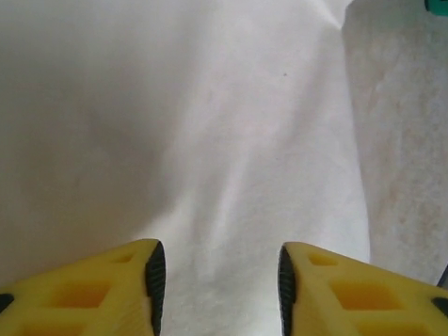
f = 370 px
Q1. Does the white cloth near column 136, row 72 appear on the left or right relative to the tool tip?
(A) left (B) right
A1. A

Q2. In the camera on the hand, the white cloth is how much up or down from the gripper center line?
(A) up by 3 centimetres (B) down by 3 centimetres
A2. A

